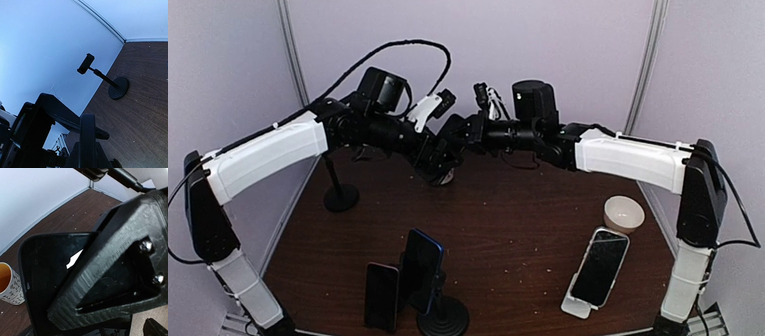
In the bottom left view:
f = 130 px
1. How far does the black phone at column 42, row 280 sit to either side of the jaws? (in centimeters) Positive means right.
-2.9
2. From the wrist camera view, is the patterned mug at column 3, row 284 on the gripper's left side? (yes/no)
yes
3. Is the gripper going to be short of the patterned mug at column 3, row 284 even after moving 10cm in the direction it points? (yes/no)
yes
